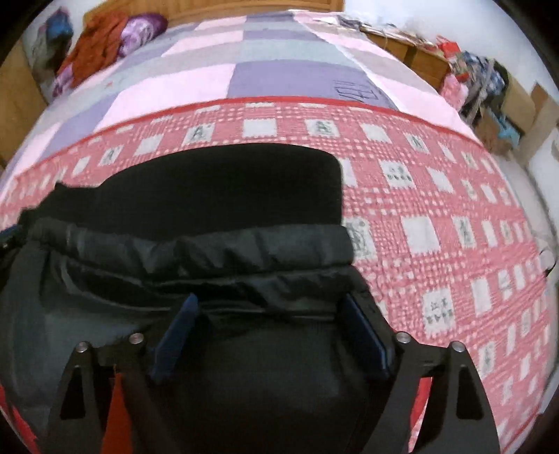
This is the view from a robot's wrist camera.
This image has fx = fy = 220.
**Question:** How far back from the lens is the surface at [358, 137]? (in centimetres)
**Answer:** 24.8cm

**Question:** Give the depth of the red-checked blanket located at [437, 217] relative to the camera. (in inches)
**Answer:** 7.7in

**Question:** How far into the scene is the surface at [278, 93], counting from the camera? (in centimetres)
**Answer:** 29.9cm

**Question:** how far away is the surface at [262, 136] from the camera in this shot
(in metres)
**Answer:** 0.241m

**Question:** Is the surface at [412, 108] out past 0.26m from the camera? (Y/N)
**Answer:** Y

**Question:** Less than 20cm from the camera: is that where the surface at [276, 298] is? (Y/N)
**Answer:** Y

